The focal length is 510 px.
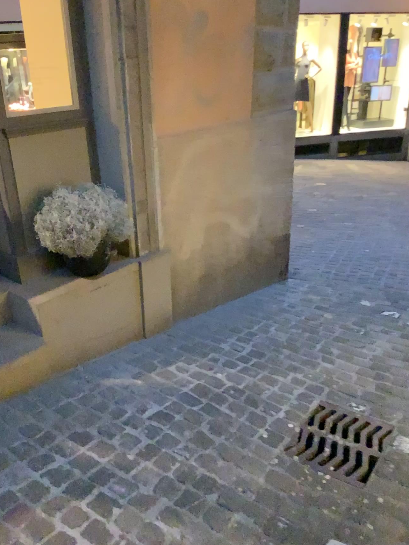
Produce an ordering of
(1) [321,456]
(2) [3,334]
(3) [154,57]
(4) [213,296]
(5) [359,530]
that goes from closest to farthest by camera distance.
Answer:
(5) [359,530]
(1) [321,456]
(2) [3,334]
(3) [154,57]
(4) [213,296]

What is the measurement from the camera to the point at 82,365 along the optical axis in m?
2.65

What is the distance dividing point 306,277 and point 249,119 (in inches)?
62.1

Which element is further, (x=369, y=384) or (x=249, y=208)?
(x=249, y=208)

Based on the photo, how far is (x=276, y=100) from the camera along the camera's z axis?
3.59m

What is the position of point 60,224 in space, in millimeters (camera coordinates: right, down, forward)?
(-680, -225, 2385)

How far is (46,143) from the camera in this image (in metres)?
2.50

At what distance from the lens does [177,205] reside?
3.03m

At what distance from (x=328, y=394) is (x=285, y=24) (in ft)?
8.16

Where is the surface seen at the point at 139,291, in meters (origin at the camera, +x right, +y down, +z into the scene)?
(-0.37, 0.11, 2.92)

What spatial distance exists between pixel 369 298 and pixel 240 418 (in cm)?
202

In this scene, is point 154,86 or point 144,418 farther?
point 154,86

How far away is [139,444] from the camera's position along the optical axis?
2.11m

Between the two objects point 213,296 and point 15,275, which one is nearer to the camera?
point 15,275

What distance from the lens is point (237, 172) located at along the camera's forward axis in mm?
3432

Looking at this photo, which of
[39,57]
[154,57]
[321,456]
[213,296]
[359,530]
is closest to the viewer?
[359,530]

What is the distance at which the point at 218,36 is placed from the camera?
9.63ft

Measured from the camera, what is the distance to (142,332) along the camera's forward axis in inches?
118

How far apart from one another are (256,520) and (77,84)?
7.28 feet

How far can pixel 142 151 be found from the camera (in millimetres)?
2690

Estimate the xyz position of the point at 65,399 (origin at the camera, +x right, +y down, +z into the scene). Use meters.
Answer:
(-0.65, 0.59, 2.36)

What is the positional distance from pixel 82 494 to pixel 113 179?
1637 millimetres

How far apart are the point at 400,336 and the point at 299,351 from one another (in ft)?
2.47
